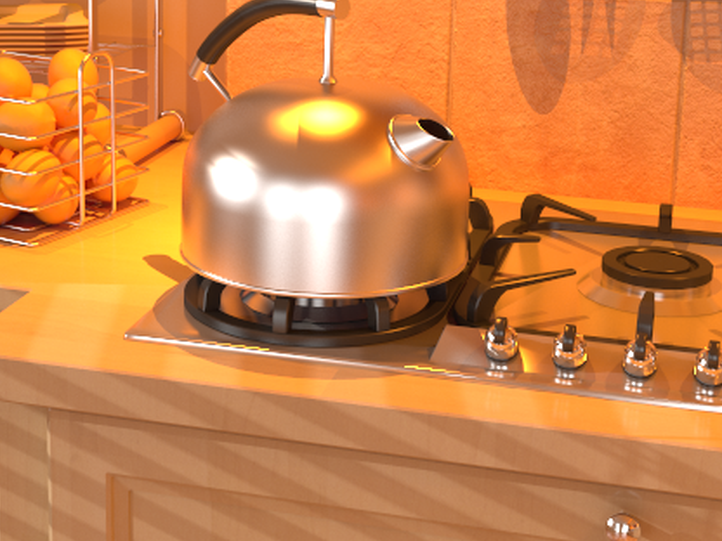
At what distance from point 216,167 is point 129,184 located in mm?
371

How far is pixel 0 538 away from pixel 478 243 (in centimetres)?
50

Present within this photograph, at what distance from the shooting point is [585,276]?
1364 millimetres

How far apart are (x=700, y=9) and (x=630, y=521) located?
0.68 meters

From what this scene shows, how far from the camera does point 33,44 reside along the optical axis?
5.49 ft

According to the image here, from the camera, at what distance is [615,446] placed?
1.08 meters

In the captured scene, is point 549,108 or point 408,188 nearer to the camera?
point 408,188

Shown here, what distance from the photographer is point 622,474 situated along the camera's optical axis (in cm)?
108

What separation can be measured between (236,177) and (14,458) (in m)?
0.29

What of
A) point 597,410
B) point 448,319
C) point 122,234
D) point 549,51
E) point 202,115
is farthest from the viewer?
point 202,115

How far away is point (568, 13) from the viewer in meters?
1.61

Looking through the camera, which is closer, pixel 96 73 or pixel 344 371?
pixel 344 371

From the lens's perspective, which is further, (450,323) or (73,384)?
(450,323)

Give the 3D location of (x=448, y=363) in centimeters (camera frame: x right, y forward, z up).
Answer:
(7, 117, -7)

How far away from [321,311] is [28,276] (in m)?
0.28

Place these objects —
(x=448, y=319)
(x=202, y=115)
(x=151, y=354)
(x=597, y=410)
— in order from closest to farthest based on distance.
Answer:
(x=597, y=410) < (x=151, y=354) < (x=448, y=319) < (x=202, y=115)

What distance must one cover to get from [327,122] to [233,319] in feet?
0.57

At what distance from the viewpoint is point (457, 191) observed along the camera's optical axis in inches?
48.5

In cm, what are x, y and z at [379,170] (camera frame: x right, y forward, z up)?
(1, 118, 8)

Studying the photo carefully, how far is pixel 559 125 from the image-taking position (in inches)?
64.9

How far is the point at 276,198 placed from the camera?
1.17 meters

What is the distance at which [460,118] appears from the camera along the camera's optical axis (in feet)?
5.48

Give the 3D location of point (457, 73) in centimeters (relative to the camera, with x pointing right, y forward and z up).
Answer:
(10, 166, 21)
